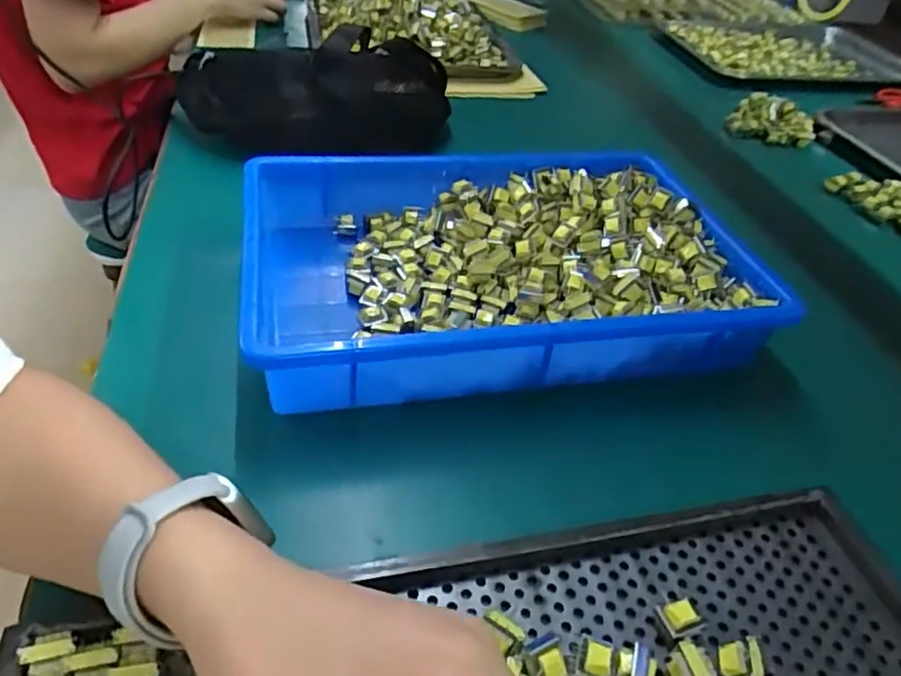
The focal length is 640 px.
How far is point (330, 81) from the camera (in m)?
0.623
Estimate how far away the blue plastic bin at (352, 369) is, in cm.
48.6
